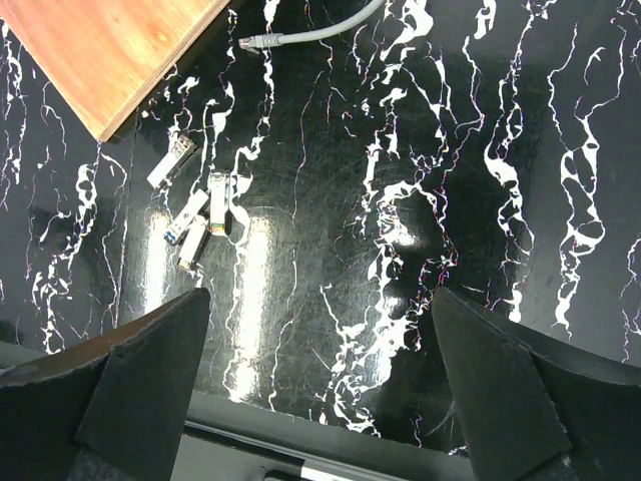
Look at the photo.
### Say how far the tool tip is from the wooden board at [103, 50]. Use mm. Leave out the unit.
365

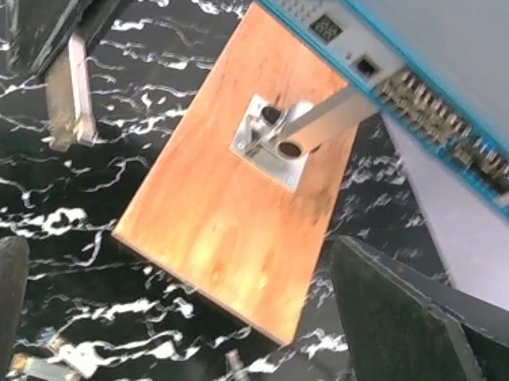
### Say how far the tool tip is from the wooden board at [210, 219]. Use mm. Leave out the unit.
432

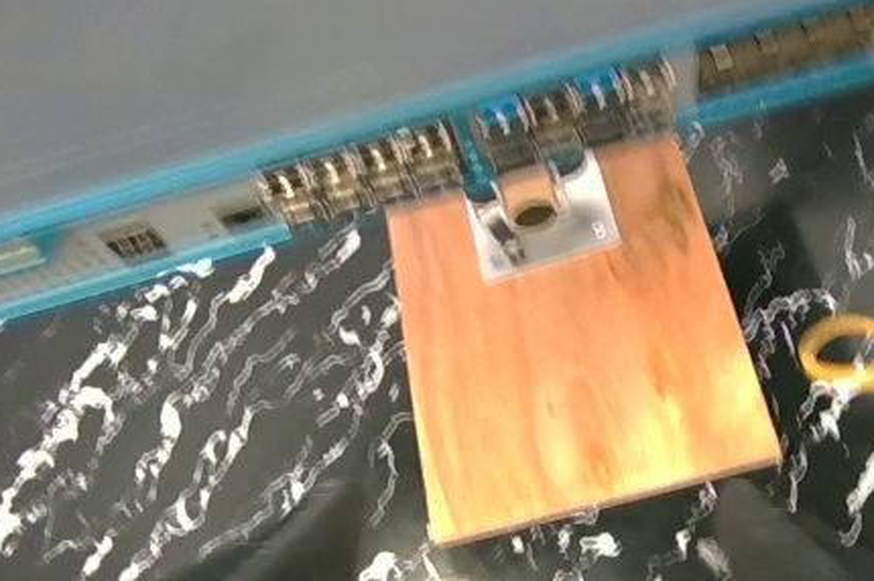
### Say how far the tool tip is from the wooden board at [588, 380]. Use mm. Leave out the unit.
372

